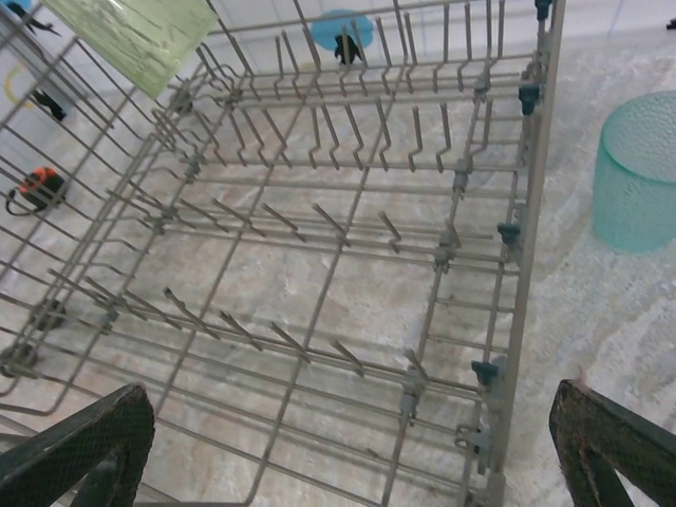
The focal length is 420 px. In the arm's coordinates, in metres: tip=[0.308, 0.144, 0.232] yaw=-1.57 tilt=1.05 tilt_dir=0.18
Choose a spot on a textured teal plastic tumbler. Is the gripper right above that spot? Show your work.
Textured teal plastic tumbler: pixel (635, 176)
Spot straight below the gripper: (447, 476)
Error right in the picture ≈ 0.136 m
Error up in the picture ≈ 0.148 m
Picture right, in the arm's axes = (cos(yaw), sin(yaw)) = (cos(-1.57), sin(-1.57)) = (0.001, -1.000)
Picture up, in the arm's axes = (-sin(yaw), cos(yaw)) = (1.000, 0.001)
Move = error right × picture right + error up × picture up = 0.136 × (0.001, -1.000) + 0.148 × (1.000, 0.001) = (0.148, -0.136) m
New position = tip + move = (0.308, 0.144) + (0.148, -0.136) = (0.456, 0.008) m
Distance to move = √(0.148² + (-0.136)²) = 0.201 m
Lined up (within 0.02 m)? 0.201 ≥ 0.02, so no
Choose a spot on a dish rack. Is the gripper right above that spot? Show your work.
Dish rack: pixel (289, 247)
Spot straight below the gripper: (447, 476)
Error right in the picture ≈ -0.132 m
Error up in the picture ≈ 0.210 m
Picture right, in the arm's axes = (cos(yaw), sin(yaw)) = (cos(-1.57), sin(-1.57)) = (0.001, -1.000)
Picture up, in the arm's axes = (-sin(yaw), cos(yaw)) = (1.000, 0.001)
Move = error right × picture right + error up × picture up = -0.132 × (0.001, -1.000) + 0.210 × (1.000, 0.001) = (0.210, 0.132) m
New position = tip + move = (0.308, 0.144) + (0.210, 0.132) = (0.518, 0.276) m
Distance to move = √(0.210² + 0.132²) = 0.248 m
Lined up (within 0.02 m)? 0.248 ≥ 0.02, so no
